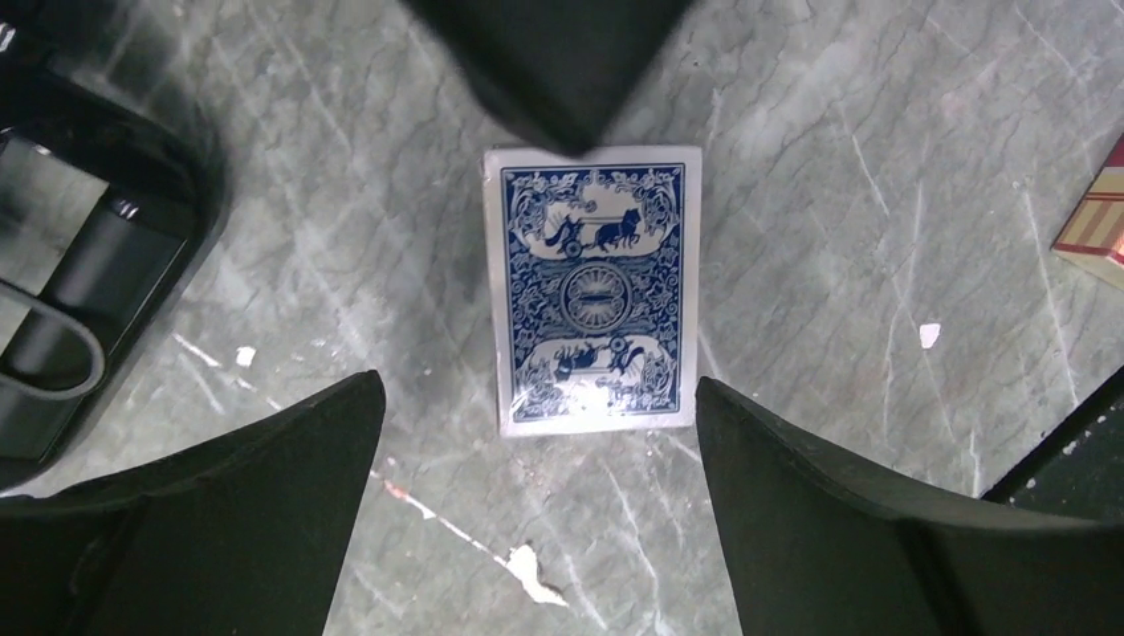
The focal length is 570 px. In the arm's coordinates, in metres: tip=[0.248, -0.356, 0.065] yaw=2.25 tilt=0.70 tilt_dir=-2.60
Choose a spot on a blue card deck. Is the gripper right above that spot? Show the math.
Blue card deck: pixel (591, 219)
Spot straight below the gripper: (530, 357)
Offset right in the picture ≈ 0.018 m
Offset up in the picture ≈ 0.043 m
Picture right, in the arm's axes = (cos(yaw), sin(yaw)) = (cos(2.25), sin(2.25)) = (-0.628, 0.778)
Picture up, in the arm's axes = (-sin(yaw), cos(yaw)) = (-0.778, -0.628)
Move = offset right * picture right + offset up * picture up = 0.018 * (-0.628, 0.778) + 0.043 * (-0.778, -0.628) = (-0.045, -0.013) m
Goal = tip + move = (0.248, -0.356) + (-0.045, -0.013) = (0.203, -0.369) m
Length of the move = sqrt((-0.045)^2 + (-0.013)^2) = 0.047 m
Lined up (within 0.02 m)? 0.047 >= 0.02, so no
